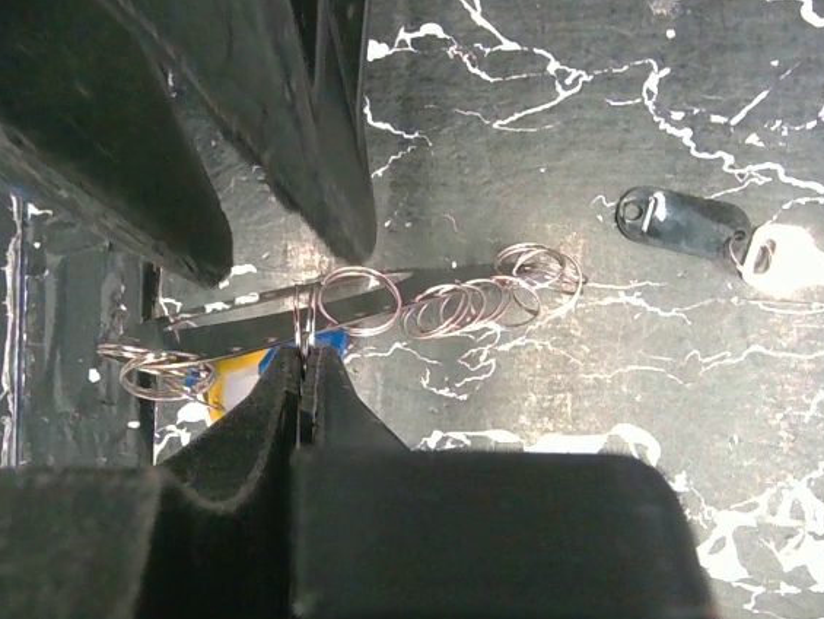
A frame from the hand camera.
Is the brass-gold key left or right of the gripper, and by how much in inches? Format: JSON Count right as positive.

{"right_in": 7.0}

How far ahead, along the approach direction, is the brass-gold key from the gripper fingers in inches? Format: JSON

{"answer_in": 2.9}

